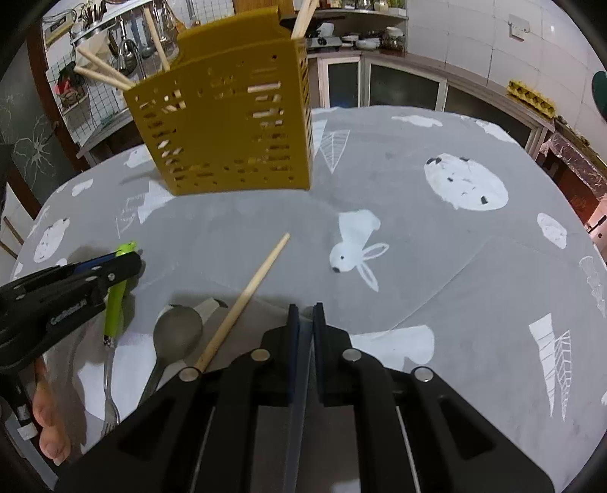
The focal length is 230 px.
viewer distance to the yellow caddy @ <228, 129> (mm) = 160
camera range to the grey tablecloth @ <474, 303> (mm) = 125
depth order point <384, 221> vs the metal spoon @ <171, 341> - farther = point <384, 221>
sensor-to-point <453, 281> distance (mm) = 137
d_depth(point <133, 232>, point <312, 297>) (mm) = 50
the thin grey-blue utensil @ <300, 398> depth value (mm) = 102
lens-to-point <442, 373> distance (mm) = 104
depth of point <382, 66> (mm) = 963
